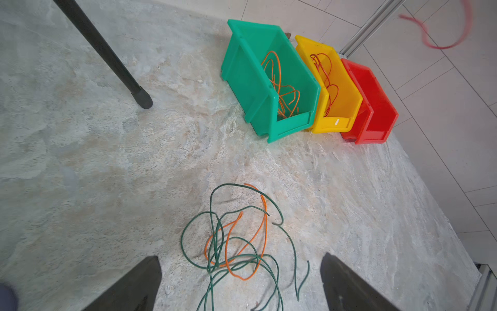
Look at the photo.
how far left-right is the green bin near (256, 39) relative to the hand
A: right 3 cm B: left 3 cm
A

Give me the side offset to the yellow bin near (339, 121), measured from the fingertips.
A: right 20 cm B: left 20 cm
A

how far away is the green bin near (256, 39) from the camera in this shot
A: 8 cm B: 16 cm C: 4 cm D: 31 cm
D

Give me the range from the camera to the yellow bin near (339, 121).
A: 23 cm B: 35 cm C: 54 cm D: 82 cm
B

